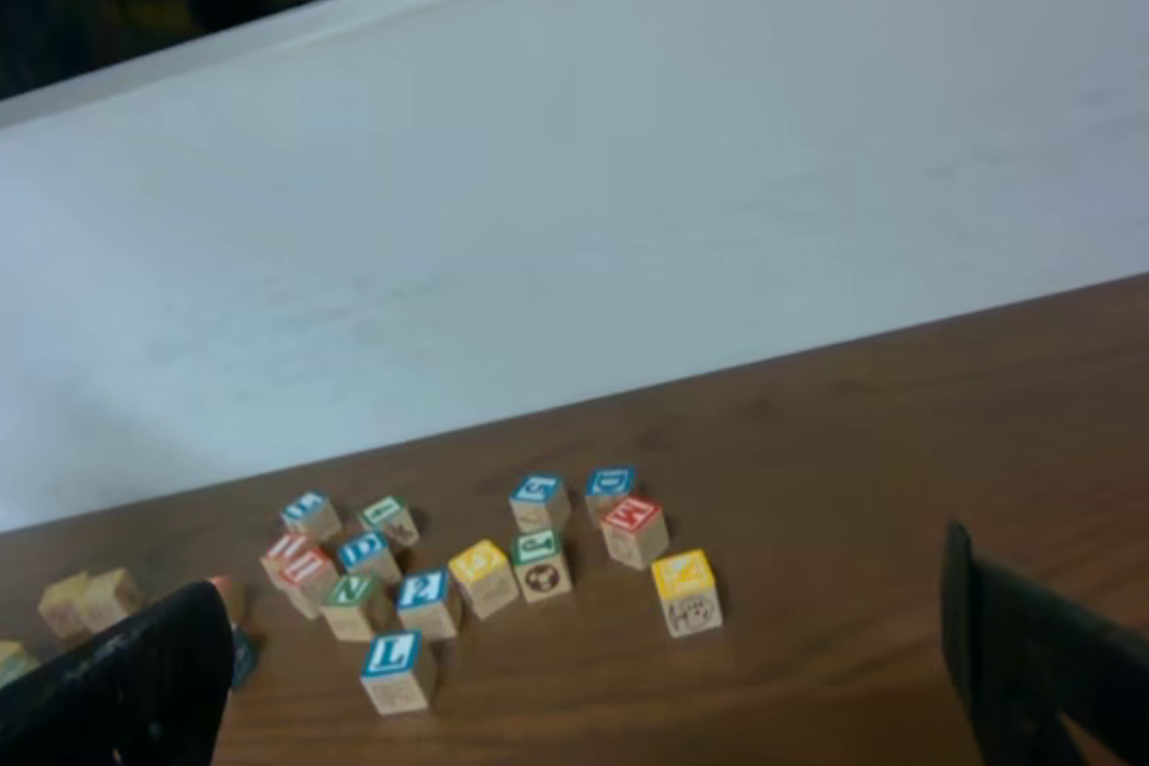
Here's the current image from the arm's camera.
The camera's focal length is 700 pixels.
> Find the true width of the white picture cube seen at column 431, row 600.
[1] 19 mm
[2] 38 mm
[3] 9 mm
[4] 76 mm
[2]
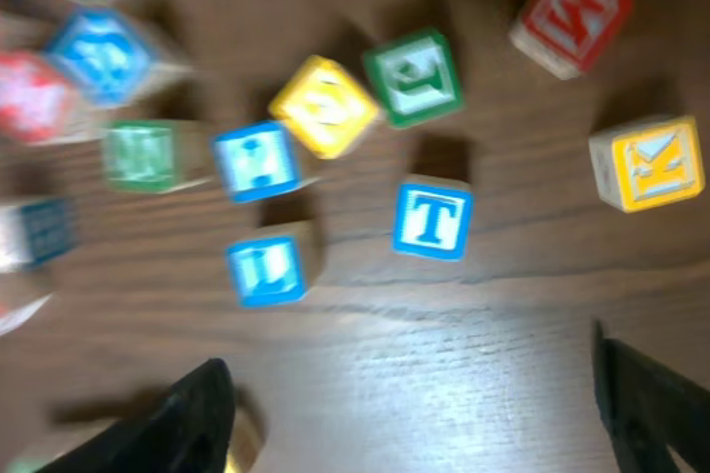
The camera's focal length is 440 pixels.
> Find the true width of the yellow block seen at column 657, row 151.
[1] 31 mm
[2] 10 mm
[3] 18 mm
[1]
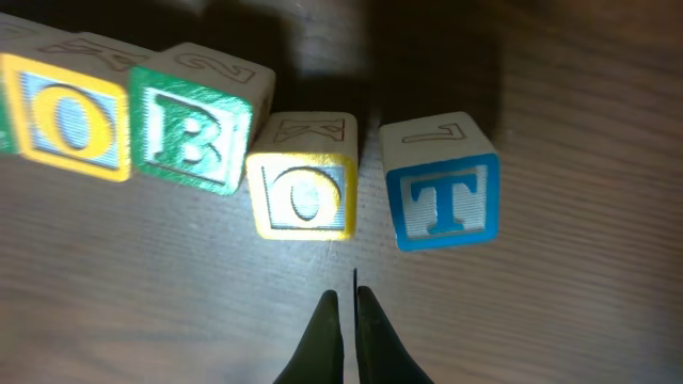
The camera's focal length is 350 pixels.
> Find the true width of the block seen at column 440, row 158.
[1] 30 mm
[2] 17 mm
[3] 10 mm
[1]
